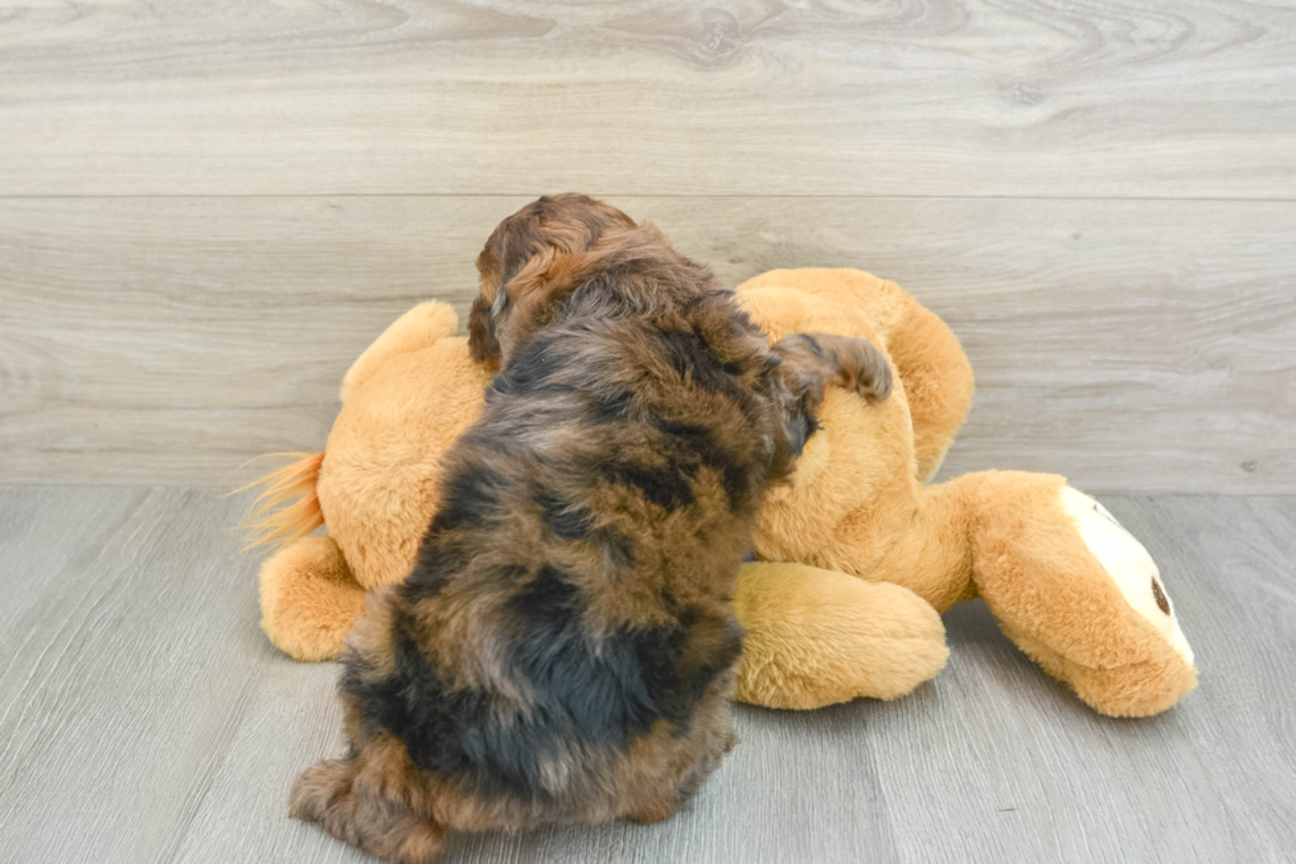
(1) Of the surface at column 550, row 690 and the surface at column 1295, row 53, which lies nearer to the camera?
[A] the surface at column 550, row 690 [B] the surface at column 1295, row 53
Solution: A
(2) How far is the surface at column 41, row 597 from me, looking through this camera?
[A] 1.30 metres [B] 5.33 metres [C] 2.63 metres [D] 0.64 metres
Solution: D
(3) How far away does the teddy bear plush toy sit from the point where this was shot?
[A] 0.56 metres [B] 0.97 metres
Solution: A
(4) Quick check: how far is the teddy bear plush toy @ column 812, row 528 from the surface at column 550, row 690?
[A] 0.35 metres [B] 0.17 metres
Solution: B
